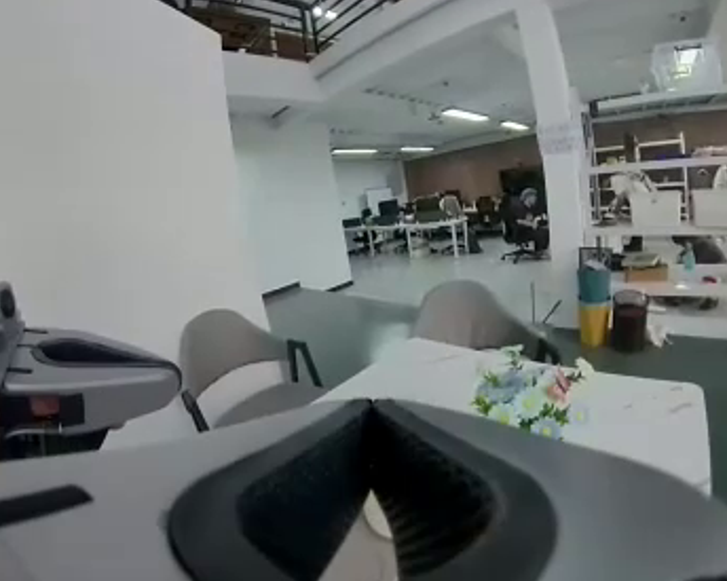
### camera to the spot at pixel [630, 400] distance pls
0.48 metres.

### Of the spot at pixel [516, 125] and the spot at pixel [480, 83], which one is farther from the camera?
The spot at pixel [516, 125].

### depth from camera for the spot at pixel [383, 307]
3.63 metres.

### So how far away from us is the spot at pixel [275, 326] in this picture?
3.49 metres.

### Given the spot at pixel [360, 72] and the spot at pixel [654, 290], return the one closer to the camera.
The spot at pixel [654, 290].

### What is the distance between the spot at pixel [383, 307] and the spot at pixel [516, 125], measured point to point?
4.12 metres.

